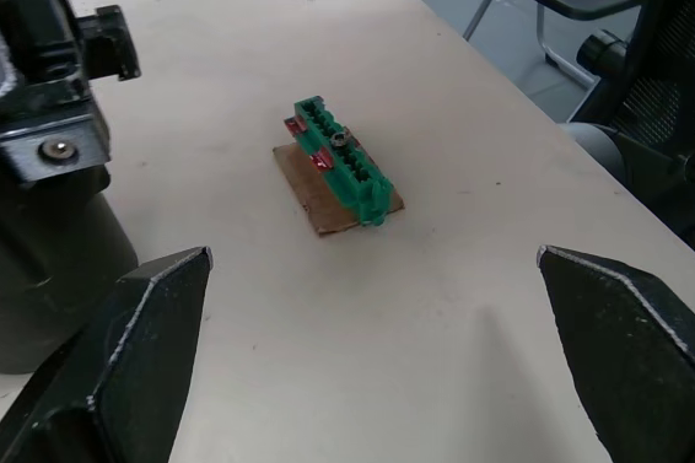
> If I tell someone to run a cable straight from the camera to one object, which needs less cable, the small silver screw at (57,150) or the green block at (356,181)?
the small silver screw
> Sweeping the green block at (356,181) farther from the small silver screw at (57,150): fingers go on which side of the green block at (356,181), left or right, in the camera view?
left
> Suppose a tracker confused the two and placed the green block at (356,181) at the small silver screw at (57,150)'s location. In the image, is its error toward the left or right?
left
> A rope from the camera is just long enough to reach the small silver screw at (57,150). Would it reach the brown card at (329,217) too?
no
